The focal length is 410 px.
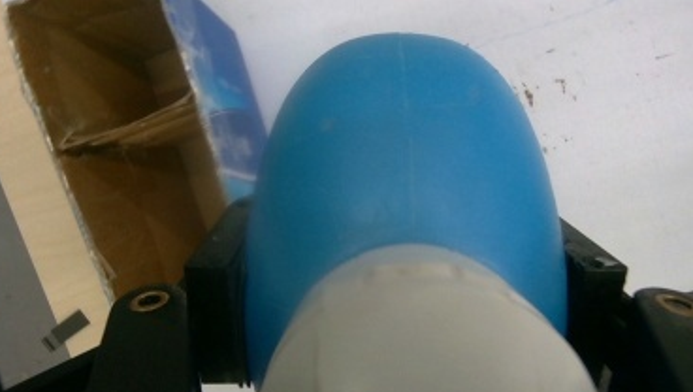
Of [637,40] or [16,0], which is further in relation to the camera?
[637,40]

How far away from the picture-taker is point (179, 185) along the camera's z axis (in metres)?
0.395

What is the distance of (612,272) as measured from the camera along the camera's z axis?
75 mm

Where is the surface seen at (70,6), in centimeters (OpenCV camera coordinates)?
(-19.1, -13.1, 27.7)

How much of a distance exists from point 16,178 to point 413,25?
46.0 cm

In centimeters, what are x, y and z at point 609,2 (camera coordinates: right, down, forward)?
(25.1, -18.5, 39.1)

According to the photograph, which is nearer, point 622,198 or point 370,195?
point 370,195

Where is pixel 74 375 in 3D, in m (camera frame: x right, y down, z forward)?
(-0.045, 0.030, 0.066)

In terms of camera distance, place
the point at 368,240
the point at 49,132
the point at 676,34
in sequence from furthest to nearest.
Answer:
1. the point at 676,34
2. the point at 49,132
3. the point at 368,240

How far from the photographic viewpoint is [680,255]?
1.369 ft

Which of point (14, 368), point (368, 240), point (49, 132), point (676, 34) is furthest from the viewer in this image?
point (14, 368)

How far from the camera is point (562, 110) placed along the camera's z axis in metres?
0.404

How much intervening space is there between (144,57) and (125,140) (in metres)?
0.126

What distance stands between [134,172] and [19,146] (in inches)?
8.74

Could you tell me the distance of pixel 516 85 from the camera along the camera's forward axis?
40.2 centimetres

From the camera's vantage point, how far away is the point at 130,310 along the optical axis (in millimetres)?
66

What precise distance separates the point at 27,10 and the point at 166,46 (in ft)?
0.429

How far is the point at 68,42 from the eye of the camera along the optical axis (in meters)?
0.298

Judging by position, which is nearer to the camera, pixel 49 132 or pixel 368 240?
pixel 368 240

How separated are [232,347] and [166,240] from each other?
29.9cm

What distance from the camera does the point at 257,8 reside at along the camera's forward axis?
400 mm

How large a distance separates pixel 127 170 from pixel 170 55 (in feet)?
0.481

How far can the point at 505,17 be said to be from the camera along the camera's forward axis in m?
0.395
